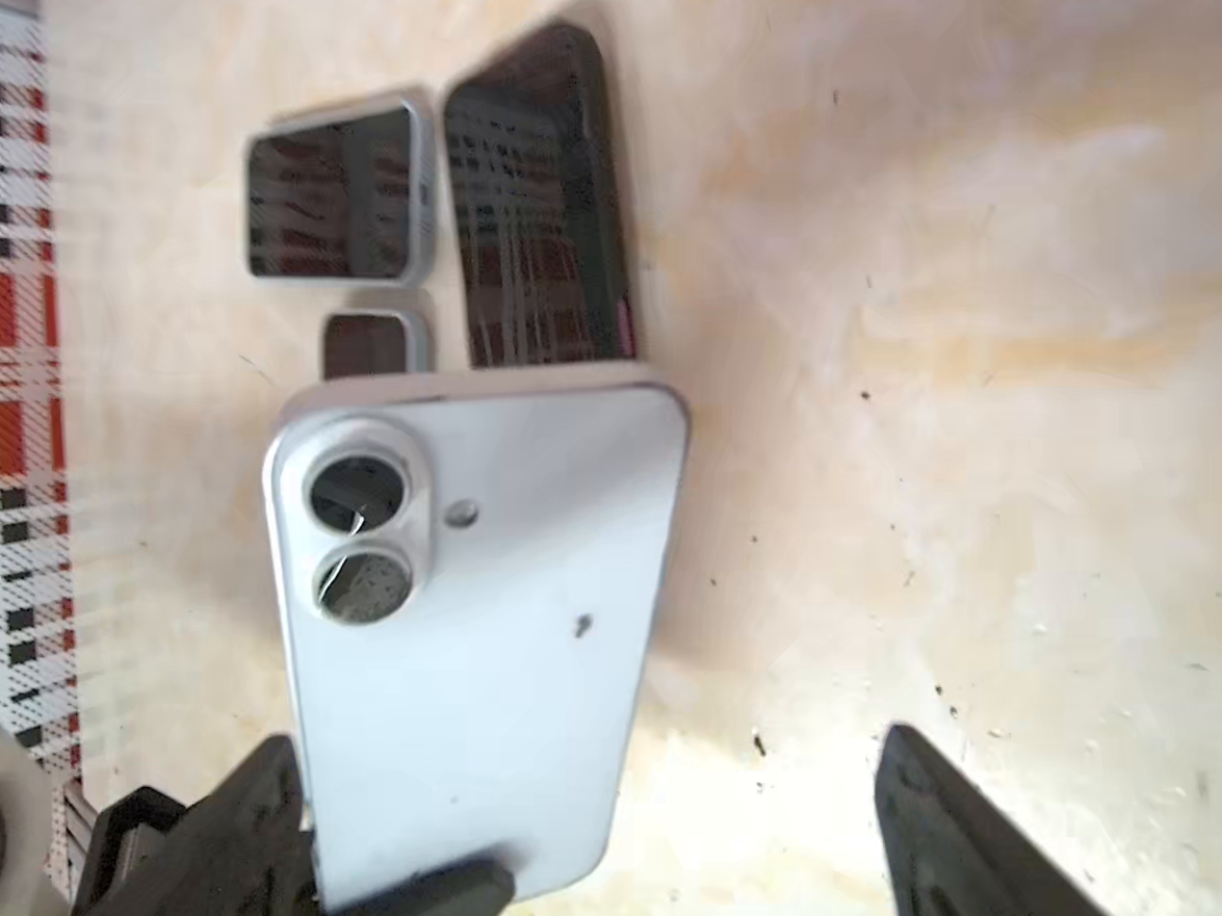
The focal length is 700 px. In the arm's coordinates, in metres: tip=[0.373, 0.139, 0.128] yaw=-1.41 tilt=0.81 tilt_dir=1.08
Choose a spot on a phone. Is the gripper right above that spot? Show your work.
Phone: at (473, 497)
Where the gripper would land: (862, 575)
Gap right in the image ~ -0.025 m
Gap up in the image ~ 0.032 m
Image right, in the arm's axes = (cos(yaw), sin(yaw)) = (cos(-1.41), sin(-1.41)) = (0.160, -0.987)
Image up, in the arm's axes = (-sin(yaw), cos(yaw)) = (0.987, 0.160)
Move = gap right * image right + gap up * image up = -0.025 * (0.160, -0.987) + 0.032 * (0.987, 0.160) = (0.028, 0.030) m
New position = tip + move = (0.373, 0.139) + (0.028, 0.030) = (0.401, 0.169) m
Distance to move = sqrt(0.028**2 + 0.030**2) = 0.041 m
Lined up (within 0.02 m)? 0.041 >= 0.02, so no
